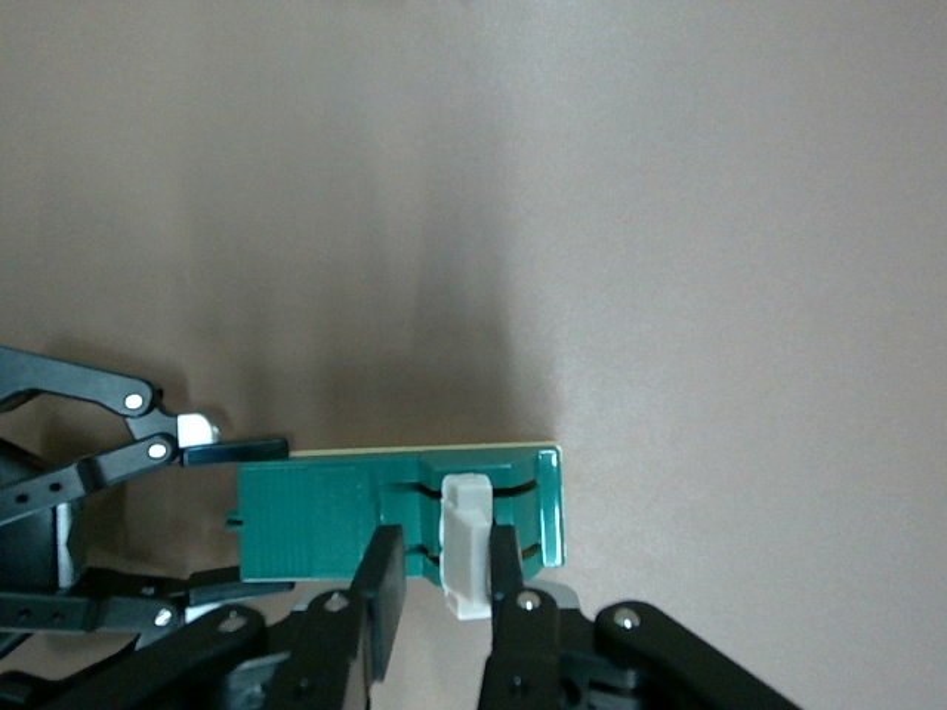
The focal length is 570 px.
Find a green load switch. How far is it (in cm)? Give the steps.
Position in the image: (314, 506)
Endpoints: (230, 522), (561, 510)
Apparent size = sqrt((561 - 230)^2 + (522 - 510)^2) = 331 px
Actual size ≈ 12.2 cm
Distance = focal length * actual size / apparent size = 570 * 12.2 / 331 = 21.0 cm
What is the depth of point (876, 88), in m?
0.237
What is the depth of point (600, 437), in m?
0.234
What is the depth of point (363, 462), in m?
0.205
